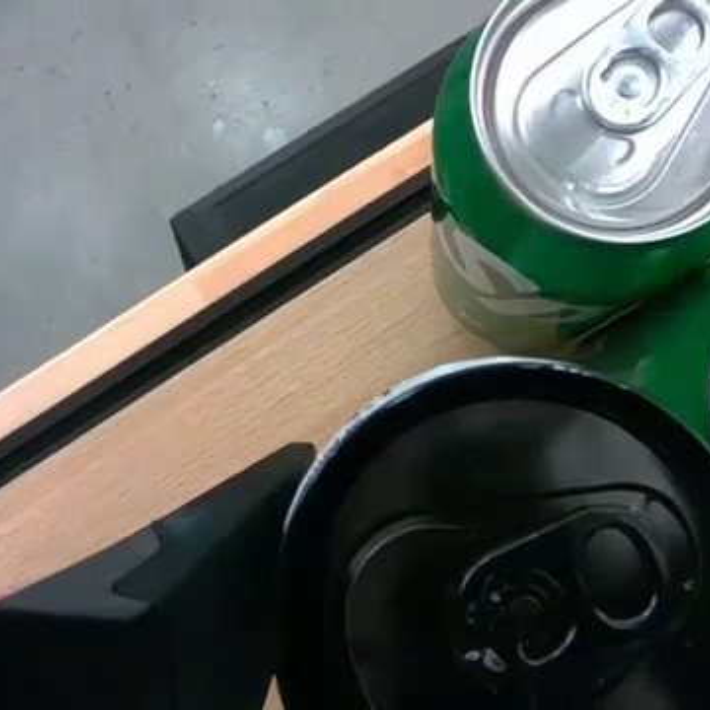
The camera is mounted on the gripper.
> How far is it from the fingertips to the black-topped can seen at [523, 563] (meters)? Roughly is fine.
0.04 meters away.
